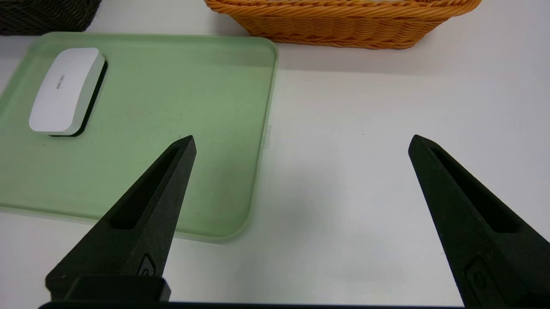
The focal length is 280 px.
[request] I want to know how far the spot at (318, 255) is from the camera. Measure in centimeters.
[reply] About 27.8 centimeters.
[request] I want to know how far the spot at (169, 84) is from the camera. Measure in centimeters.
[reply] About 37.8 centimeters.
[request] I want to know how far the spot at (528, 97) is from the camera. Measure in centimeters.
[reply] About 32.2 centimeters.
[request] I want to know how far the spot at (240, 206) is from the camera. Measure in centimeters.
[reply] About 30.4 centimeters.
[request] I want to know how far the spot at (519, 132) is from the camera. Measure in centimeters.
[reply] About 30.7 centimeters.
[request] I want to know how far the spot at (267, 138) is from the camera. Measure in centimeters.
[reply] About 33.4 centimeters.
